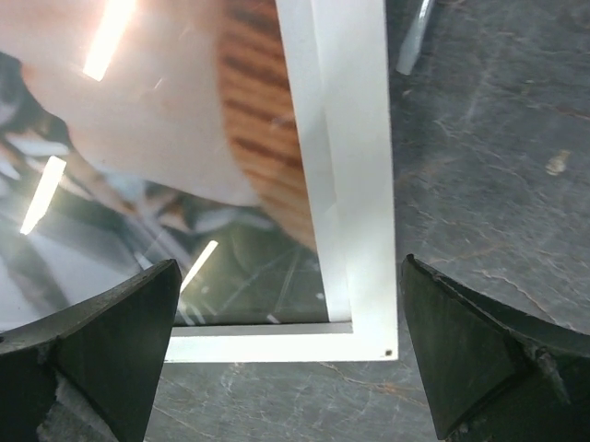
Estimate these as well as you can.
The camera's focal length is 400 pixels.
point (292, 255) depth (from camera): 17.8 cm
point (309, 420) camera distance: 26.6 cm
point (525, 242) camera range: 17.2 cm
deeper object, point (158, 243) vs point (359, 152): Point (158, 243)
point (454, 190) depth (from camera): 16.2 cm
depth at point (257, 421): 27.4 cm
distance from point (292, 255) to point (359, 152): 6.0 cm
